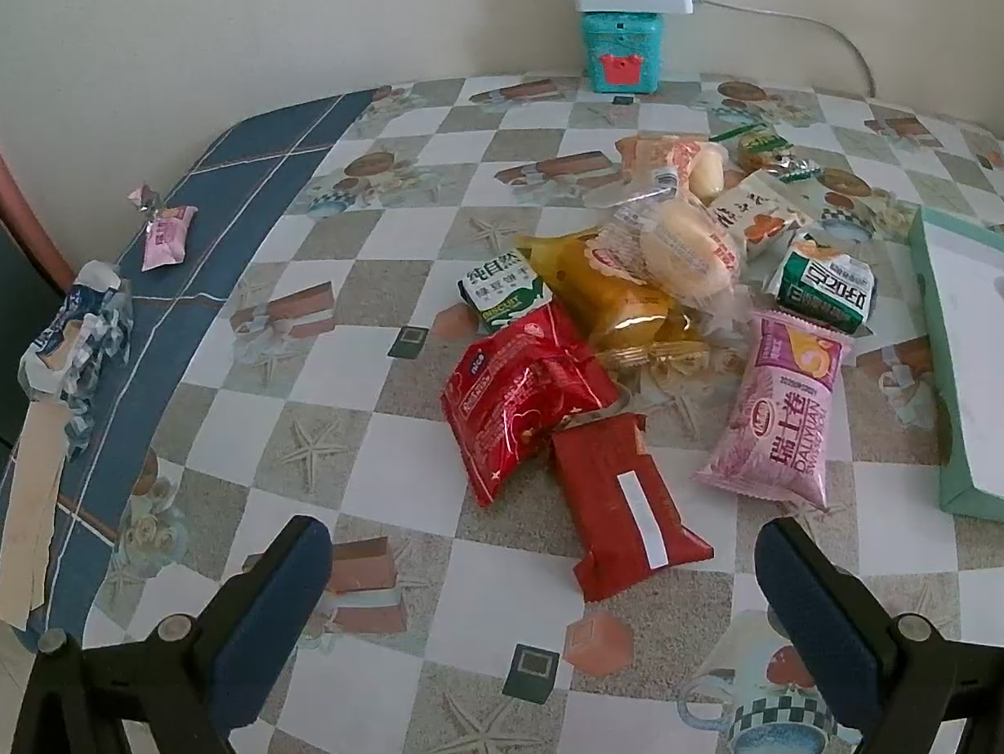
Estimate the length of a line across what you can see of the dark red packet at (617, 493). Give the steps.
True span ~ 7.5 cm
Edges: (589, 422), (649, 576)
Span in the image = sqrt((649 - 589)**2 + (576 - 422)**2) = 165 px
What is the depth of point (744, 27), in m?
0.420
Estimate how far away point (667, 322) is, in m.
0.257
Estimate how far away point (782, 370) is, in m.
0.219
